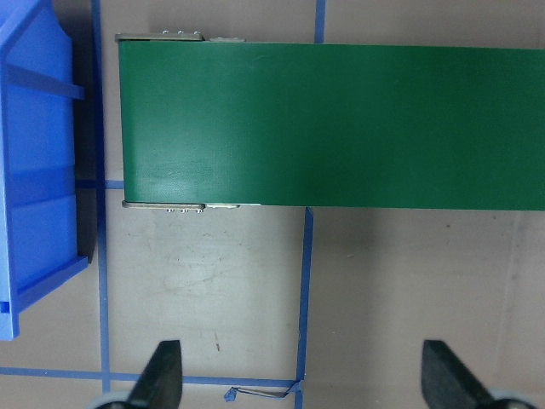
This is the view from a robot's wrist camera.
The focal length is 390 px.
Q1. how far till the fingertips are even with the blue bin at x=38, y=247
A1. 218 mm.

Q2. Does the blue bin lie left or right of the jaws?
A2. Left.

